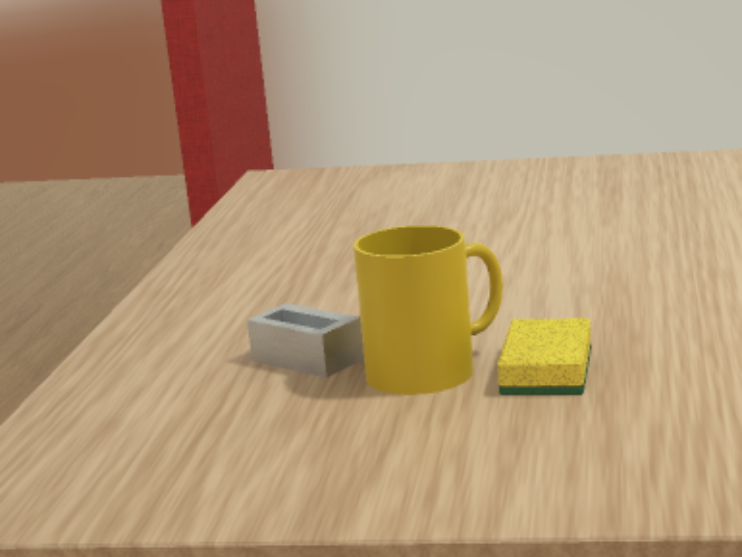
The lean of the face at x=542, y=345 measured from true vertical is 90 deg.
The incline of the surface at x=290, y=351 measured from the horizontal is 90 deg.
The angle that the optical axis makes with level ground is 17 deg.
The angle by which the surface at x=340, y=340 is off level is 89 deg.
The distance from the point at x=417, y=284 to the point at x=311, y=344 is 117 mm.
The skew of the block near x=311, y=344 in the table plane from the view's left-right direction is 40 deg.
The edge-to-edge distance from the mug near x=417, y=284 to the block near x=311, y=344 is 19 mm.
